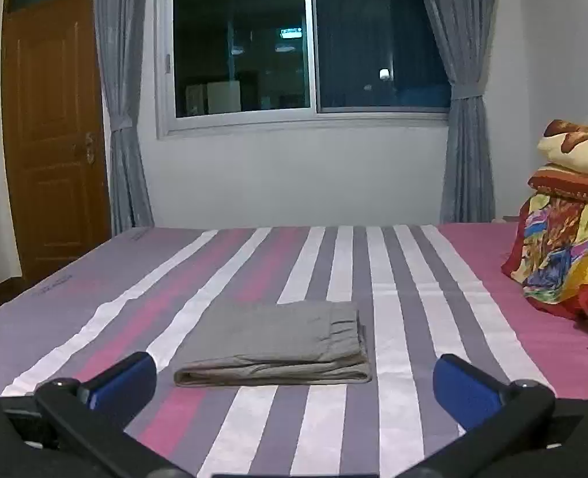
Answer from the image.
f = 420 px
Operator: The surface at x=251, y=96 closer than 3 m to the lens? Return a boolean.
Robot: true
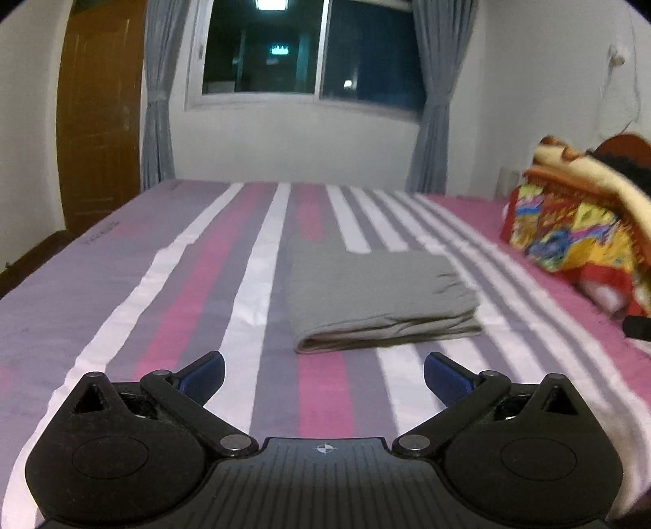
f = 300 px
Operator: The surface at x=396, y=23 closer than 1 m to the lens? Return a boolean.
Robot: false
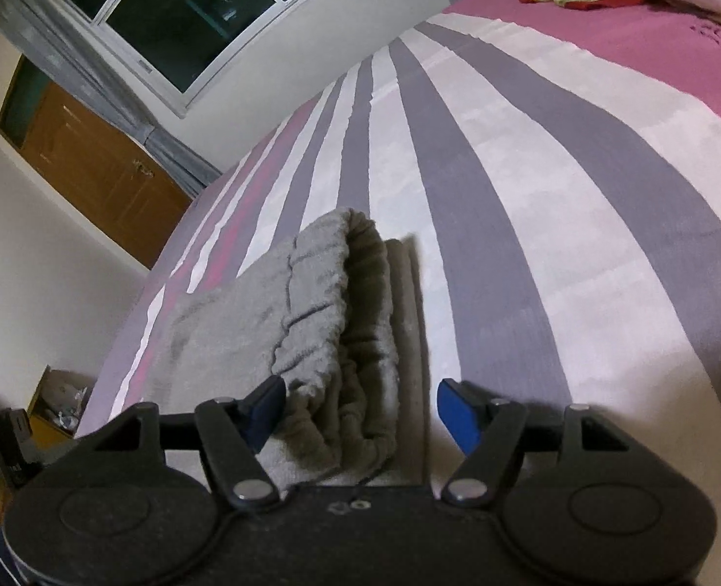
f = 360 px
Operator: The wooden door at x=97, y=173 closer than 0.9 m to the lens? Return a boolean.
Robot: false
